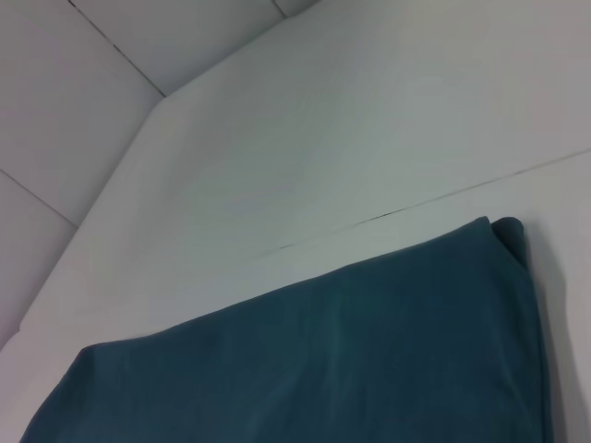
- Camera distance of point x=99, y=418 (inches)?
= 21.2
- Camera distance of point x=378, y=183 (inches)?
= 19.7
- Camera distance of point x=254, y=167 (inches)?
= 27.5
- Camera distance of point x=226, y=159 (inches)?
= 30.6
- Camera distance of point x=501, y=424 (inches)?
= 11.4
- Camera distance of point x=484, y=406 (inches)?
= 11.8
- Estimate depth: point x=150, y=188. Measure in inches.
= 36.0
